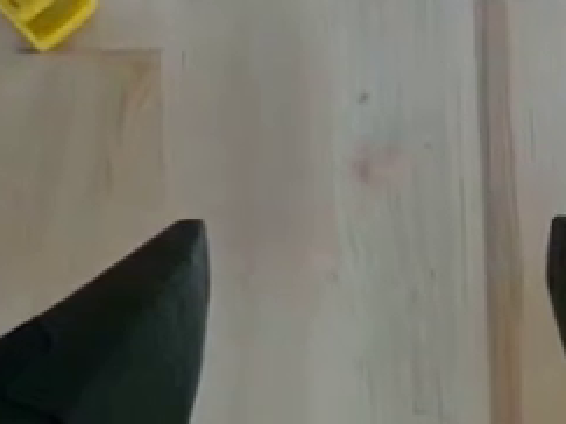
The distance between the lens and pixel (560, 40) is 21.3 centimeters.
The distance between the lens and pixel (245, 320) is 20.0 centimeters.
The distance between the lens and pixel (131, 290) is 8.3 centimeters.
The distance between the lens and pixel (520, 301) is 21.8 centimeters.
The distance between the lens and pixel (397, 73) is 20.3 centimeters.
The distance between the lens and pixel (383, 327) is 20.9 centimeters.
